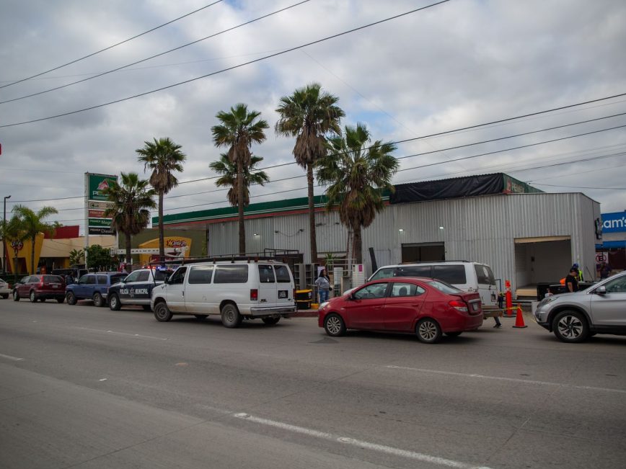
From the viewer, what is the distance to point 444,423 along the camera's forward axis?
545 centimetres

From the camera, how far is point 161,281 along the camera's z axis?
823 inches

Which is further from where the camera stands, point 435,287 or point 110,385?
point 435,287

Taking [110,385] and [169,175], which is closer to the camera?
[110,385]

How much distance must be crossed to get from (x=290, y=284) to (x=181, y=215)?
22.9 metres

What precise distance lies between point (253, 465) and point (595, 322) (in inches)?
354

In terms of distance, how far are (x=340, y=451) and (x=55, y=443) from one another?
3018mm

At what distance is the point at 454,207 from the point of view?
24482 millimetres

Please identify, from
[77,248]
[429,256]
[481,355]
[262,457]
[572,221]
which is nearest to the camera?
[262,457]

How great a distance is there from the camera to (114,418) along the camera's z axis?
5.93 metres

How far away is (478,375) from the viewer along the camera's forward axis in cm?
772

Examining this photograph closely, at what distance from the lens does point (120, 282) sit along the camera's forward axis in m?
22.6

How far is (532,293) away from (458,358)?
1527cm

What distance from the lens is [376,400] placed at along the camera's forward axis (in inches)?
254

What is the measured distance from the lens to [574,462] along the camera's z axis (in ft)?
14.2

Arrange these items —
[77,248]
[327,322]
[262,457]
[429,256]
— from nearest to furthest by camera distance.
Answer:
[262,457], [327,322], [429,256], [77,248]

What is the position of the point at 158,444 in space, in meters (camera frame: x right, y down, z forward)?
(-1.60, 2.17, 5.00)

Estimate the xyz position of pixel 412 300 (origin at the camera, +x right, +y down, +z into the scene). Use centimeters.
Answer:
(231, 154, 1117)

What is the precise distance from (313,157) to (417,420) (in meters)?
21.4

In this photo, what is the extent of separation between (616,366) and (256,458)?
679 cm

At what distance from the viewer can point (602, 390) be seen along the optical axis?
6.70 meters

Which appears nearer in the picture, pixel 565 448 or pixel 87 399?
pixel 565 448

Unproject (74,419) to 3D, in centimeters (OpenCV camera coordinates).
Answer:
(-290, 226, 591)
